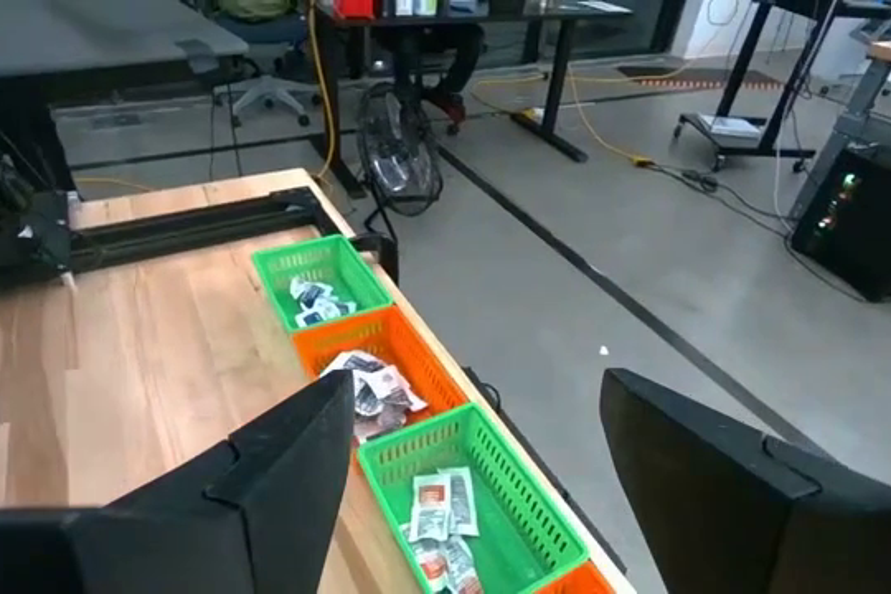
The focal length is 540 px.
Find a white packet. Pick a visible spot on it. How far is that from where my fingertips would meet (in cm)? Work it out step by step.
Where the fingertips would meet: at (487, 388), depth ≈ 10.9 cm
White packet: at (431, 505), depth ≈ 43.0 cm
Forward = object depth - fingertip depth = 43.0 - 10.9 = 32.1 cm
Right of the fingertips ≈ -1.4 cm
Down from the fingertips ≈ 15.0 cm
Total distance = sqrt(forward^2 + right^2 + down^2) = sqrt(32.1^2 + (-1.4)^2 + 15.0^2) = 35.5 cm
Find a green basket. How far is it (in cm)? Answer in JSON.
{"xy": [530, 550], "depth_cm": 41.1}
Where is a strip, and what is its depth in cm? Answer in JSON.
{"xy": [698, 360], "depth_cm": 184.7}
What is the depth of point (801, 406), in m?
1.706
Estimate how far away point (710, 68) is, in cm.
457.0
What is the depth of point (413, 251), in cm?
224.3
